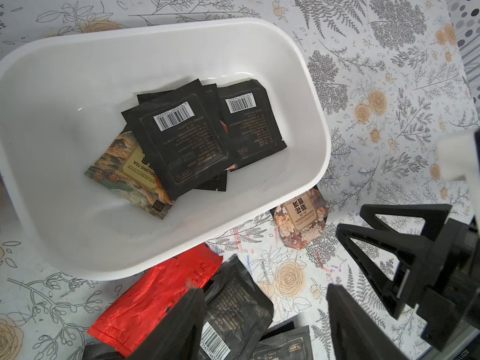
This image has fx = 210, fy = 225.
Q: Tell me which way the red sachet should move sideways to be centred in the frame.
A: right
Q: From the camera's view, is the black tea bag near (247, 113) to the left of my hand?
A: yes
Q: To get to the black tea bag near (247, 113), does the red sachet need to travel up or down in the frame?
A: up
Q: Would the gripper's fingertips be past the black tea bag near (247, 113) after a 76 millimetres push forward?
A: no
